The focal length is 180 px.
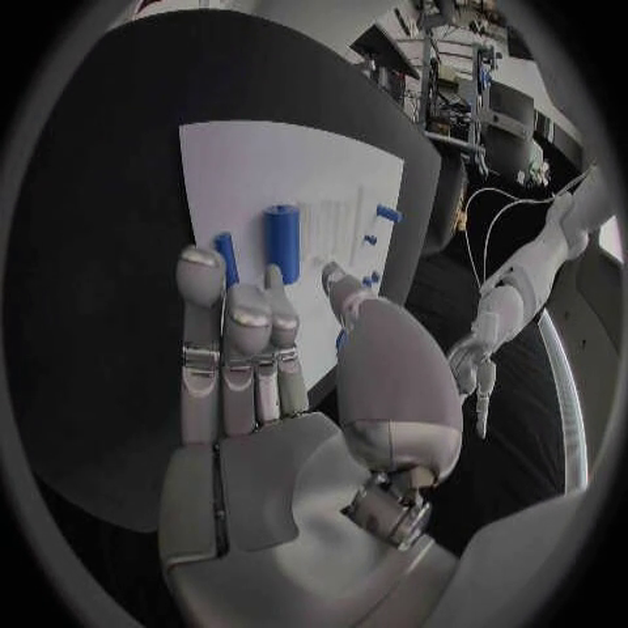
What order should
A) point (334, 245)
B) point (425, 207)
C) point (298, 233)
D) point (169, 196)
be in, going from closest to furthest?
point (169, 196), point (298, 233), point (334, 245), point (425, 207)

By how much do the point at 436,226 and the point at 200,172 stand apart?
153.1 cm

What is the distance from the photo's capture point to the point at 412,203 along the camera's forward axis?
392 millimetres

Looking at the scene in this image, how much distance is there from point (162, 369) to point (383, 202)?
389 mm

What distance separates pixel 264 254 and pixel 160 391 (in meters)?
0.176

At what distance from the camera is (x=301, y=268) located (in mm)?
219

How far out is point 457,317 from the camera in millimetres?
1317

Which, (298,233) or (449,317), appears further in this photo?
(449,317)

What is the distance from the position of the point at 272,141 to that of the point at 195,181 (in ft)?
0.244

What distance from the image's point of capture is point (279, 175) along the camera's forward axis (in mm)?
149

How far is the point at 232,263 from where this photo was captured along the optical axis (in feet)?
0.458

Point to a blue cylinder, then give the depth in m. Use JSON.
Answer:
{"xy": [281, 241], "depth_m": 0.150}

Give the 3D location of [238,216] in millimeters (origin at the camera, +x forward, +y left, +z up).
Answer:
(142, 63, 70)

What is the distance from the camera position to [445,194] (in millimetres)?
937

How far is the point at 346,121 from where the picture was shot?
0.166 meters

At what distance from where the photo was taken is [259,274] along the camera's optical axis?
18.3 cm

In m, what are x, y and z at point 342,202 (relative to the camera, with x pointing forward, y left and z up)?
(0.215, -0.045, 0.119)

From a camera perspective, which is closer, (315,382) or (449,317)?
(315,382)
